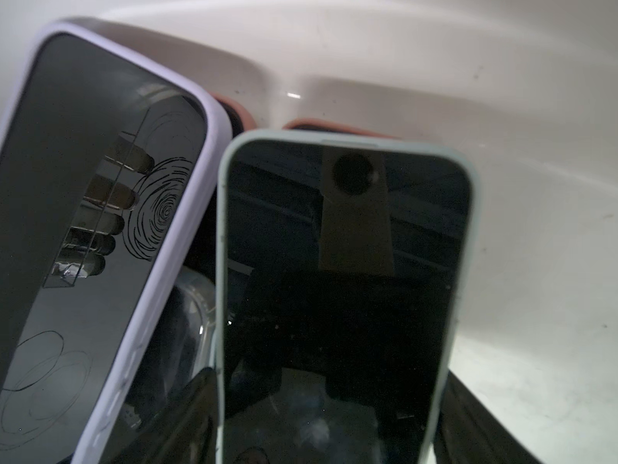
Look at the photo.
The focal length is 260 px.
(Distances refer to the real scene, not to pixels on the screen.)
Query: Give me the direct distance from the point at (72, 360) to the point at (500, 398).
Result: 16.7 centimetres
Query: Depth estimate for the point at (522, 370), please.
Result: 10.5 centimetres
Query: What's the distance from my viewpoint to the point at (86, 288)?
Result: 9.3 centimetres
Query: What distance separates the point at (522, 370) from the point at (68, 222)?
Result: 18.2 centimetres
